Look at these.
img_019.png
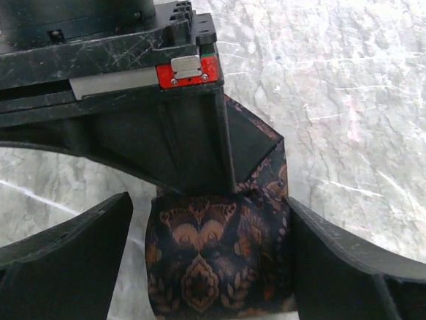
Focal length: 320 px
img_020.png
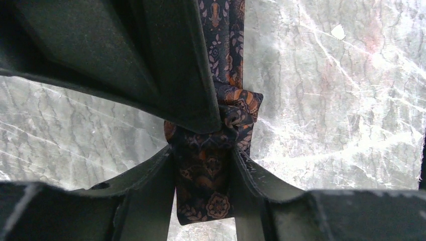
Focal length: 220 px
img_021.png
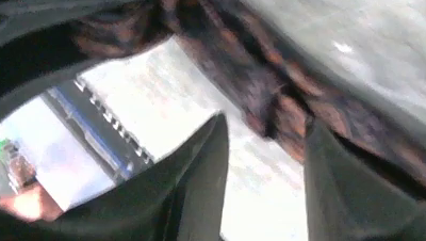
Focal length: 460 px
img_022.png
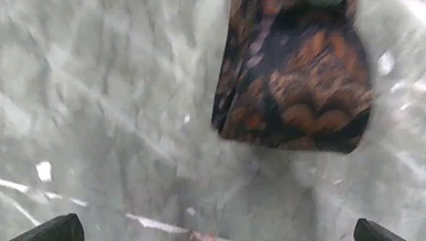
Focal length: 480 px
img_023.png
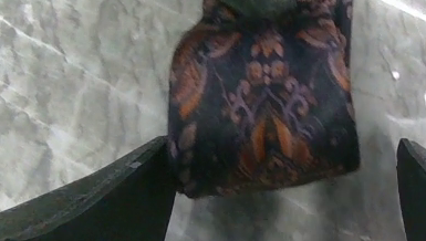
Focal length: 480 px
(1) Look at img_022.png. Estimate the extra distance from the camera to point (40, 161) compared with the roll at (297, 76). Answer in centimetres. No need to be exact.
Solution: 4
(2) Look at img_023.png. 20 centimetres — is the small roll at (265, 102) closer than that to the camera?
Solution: yes
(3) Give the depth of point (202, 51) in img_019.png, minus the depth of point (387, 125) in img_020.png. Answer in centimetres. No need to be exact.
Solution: -5
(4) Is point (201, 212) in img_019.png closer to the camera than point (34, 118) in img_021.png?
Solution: yes
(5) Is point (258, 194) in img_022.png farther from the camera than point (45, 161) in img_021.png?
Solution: no
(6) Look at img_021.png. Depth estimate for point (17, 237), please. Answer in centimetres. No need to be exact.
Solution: 4
